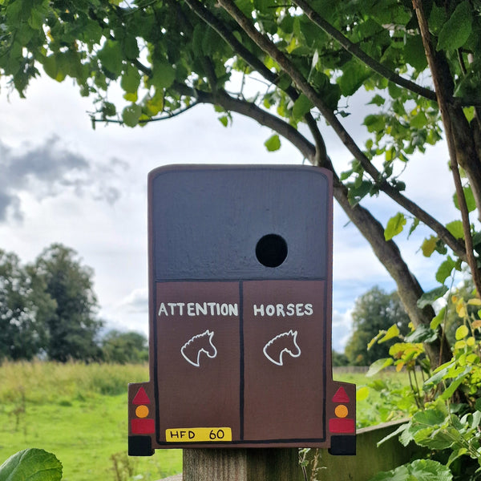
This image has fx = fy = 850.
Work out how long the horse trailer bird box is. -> Best guess, 27.0 cm.
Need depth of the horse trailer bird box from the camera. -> Around 82.1 cm.
